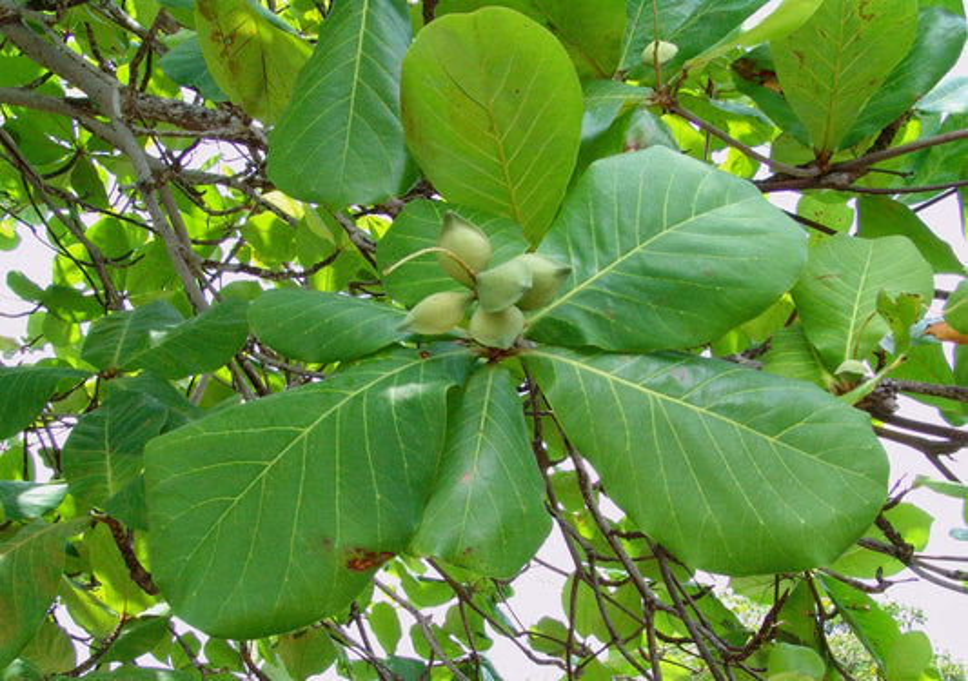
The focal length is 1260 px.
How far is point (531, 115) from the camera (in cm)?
79.7
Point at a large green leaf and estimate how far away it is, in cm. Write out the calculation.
Pixel: (720, 454)
Opposite edges: (523, 356), (872, 516)
Size in pixels = √((872 − 523)² + (516 − 356)²) = 384 px
Physical size ≈ 22.4 cm
Depth = focal length × physical size ÷ size in pixels = 1260 × 22.4 ÷ 384 = 73.5 cm
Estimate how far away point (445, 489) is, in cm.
75.4
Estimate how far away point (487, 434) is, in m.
0.77
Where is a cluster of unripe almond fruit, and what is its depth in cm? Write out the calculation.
Pixel: (484, 287)
Opposite edges: (404, 318), (567, 276)
Size in pixels = √((567 − 404)² + (318 − 276)²) = 168 px
Physical size ≈ 10.2 cm
Depth = focal length × physical size ÷ size in pixels = 1260 × 10.2 ÷ 168 = 76.5 cm
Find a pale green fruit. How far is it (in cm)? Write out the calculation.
Pixel: (462, 247)
Opposite edges: (453, 211), (471, 287)
Size in pixels = √((471 − 453)² + (287 − 211)²) = 78 px
Physical size ≈ 4.7 cm
Depth = focal length × physical size ÷ size in pixels = 1260 × 4.7 ÷ 78 = 75.9 cm
